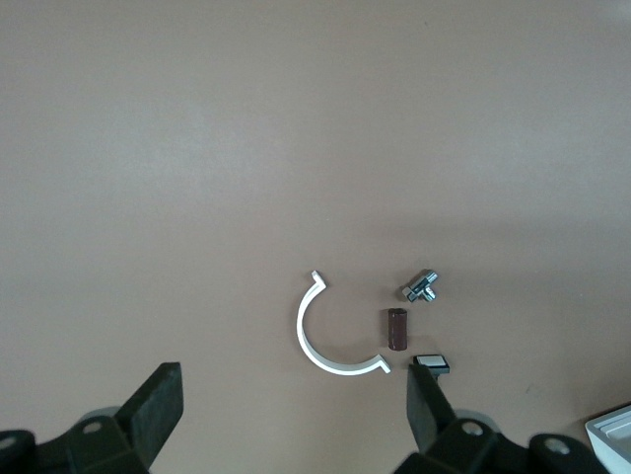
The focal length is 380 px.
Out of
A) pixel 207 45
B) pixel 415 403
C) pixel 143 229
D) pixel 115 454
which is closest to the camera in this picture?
pixel 115 454

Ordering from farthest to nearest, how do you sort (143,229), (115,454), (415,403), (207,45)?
(143,229) → (207,45) → (415,403) → (115,454)

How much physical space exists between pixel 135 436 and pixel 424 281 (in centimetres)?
52.4

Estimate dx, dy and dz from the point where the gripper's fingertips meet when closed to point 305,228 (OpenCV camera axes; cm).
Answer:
(-1.0, -8.2, 43.0)

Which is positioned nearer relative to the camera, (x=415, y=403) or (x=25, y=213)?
(x=415, y=403)

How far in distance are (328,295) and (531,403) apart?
1.284ft

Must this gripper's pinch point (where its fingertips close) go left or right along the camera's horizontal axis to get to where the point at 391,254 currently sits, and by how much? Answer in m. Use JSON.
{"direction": "right", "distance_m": 0.125}

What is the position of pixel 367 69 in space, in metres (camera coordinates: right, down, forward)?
(0.072, -0.253, 0.561)

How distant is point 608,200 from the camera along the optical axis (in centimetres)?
59.2

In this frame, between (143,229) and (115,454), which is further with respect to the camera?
(143,229)

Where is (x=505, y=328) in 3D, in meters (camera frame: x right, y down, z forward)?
(0.304, 0.142, 0.619)

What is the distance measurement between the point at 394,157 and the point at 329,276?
0.209 metres

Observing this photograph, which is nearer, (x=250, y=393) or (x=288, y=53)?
(x=288, y=53)

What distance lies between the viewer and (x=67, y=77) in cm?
55.9

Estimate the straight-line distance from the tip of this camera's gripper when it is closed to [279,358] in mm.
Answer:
480

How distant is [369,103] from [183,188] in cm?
30.8

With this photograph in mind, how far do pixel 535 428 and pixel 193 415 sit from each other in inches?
22.82

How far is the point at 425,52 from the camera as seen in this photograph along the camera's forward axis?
55.9 cm

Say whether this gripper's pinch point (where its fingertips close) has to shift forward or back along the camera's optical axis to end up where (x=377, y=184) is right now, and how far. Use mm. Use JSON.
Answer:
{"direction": "forward", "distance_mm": 421}

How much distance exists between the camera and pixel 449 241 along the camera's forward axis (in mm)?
599

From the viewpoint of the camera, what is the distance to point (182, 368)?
624 millimetres

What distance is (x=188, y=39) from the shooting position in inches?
21.78

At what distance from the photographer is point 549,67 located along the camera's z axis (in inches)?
22.18

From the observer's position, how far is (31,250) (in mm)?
595

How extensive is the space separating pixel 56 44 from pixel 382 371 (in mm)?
701

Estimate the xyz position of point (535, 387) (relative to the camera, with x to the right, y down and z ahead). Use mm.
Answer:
(364, 245, 634)

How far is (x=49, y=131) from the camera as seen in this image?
1.868ft
